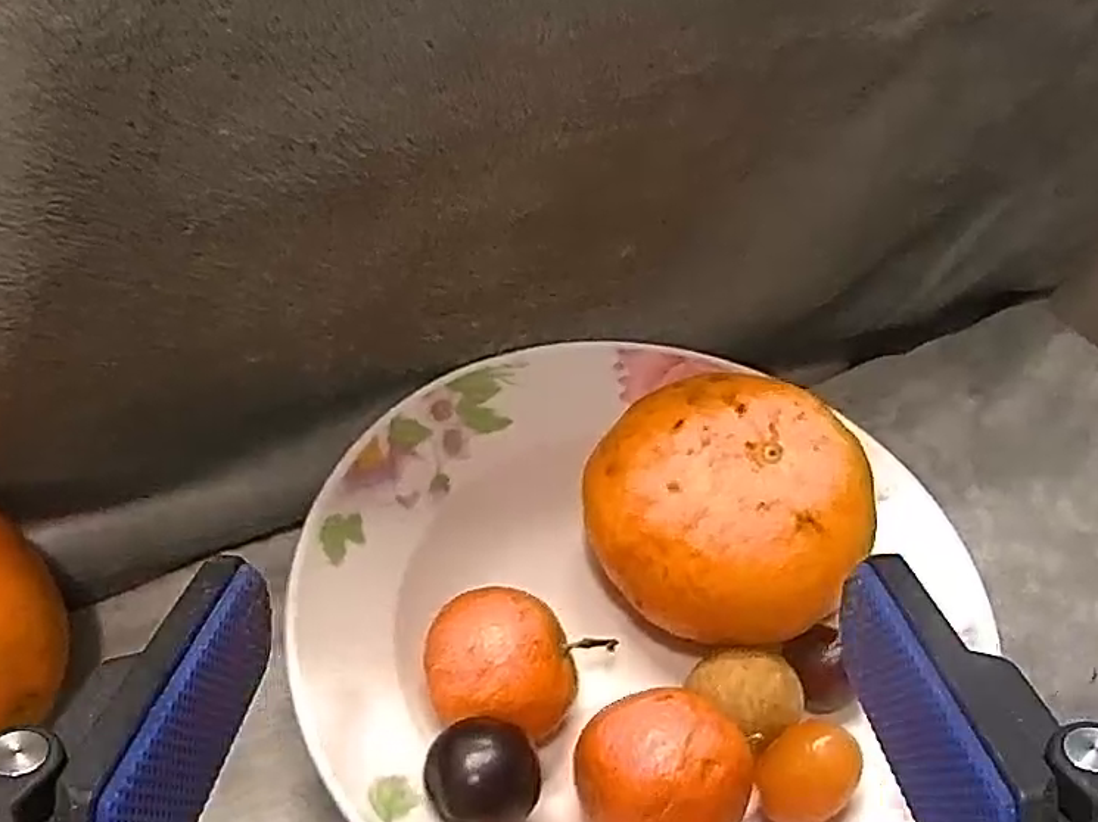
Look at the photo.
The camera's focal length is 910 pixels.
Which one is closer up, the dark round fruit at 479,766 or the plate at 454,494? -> The nearer one is the dark round fruit.
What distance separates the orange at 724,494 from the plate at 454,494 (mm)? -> ~74 mm
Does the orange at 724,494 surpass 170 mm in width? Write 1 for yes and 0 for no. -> 0
